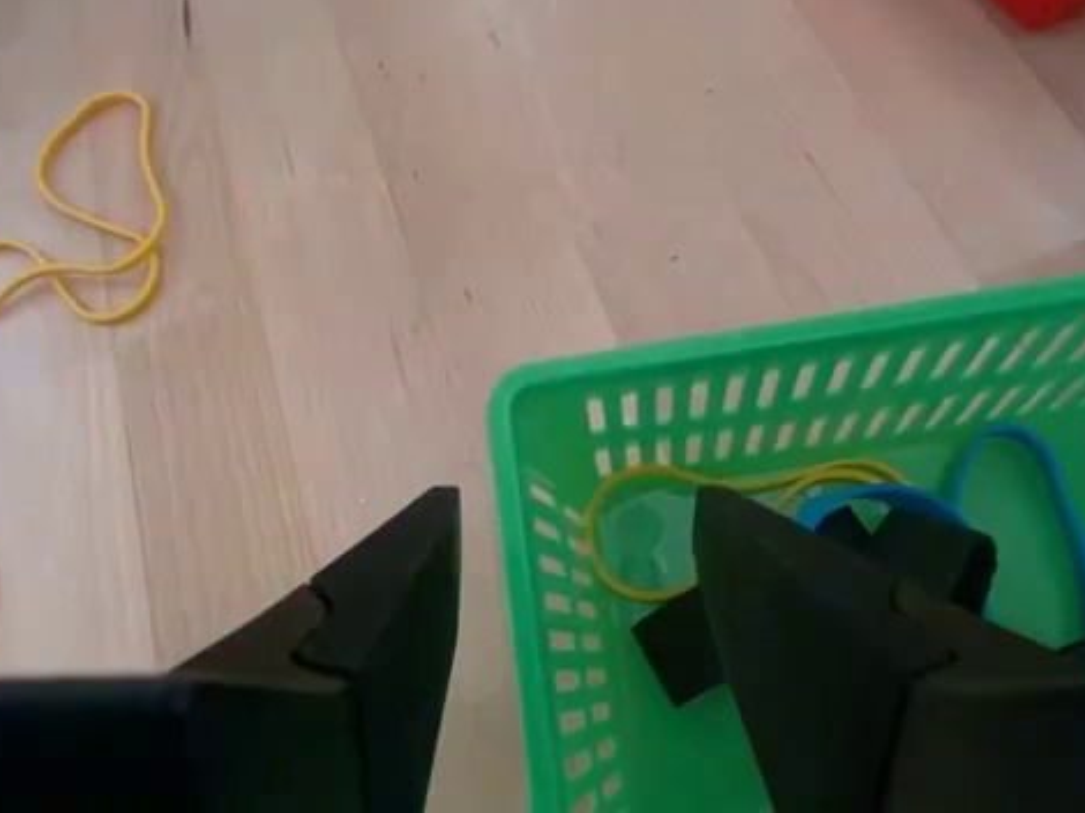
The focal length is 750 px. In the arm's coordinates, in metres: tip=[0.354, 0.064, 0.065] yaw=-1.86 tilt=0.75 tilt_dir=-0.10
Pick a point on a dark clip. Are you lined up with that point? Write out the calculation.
Dark clip: pixel (913, 560)
Going straight down, the gripper lands at: (614, 584)
Gap right in the image ≈ 0.061 m
Gap up in the image ≈ 0.001 m
Image right, in the arm's axes = (cos(yaw), sin(yaw)) = (cos(-1.86), sin(-1.86)) = (-0.285, -0.958)
Image up, in the arm's axes = (-sin(yaw), cos(yaw)) = (0.958, -0.285)
Move = gap right * image right + gap up * image up = 0.061 * (-0.285, -0.958) + 0.001 * (0.958, -0.285) = (-0.016, -0.059) m
Target = tip + move = (0.354, 0.064) + (-0.016, -0.059) = (0.338, 0.005) m
Length of the move = sqrt((-0.016)^2 + (-0.059)^2) = 0.061 m
Lined up (within 0.02 m)? 0.061 >= 0.02, so no
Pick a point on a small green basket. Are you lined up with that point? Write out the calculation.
Small green basket: pixel (543, 421)
Going straight down, the gripper lands at: (614, 584)
Gap right in the image ≈ -0.011 m
Gap up in the image ≈ 0.027 m
Image right, in the arm's axes = (cos(yaw), sin(yaw)) = (cos(-1.86), sin(-1.86)) = (-0.285, -0.958)
Image up, in the arm's axes = (-sin(yaw), cos(yaw)) = (0.958, -0.285)
Move = gap right * image right + gap up * image up = -0.011 * (-0.285, -0.958) + 0.027 * (0.958, -0.285) = (0.029, 0.003) m
Target = tip + move = (0.354, 0.064) + (0.029, 0.003) = (0.383, 0.067) m
Length of the move = sqrt(0.029^2 + 0.003^2) = 0.029 m
Lined up (within 0.02 m)? 0.029 >= 0.02, so no
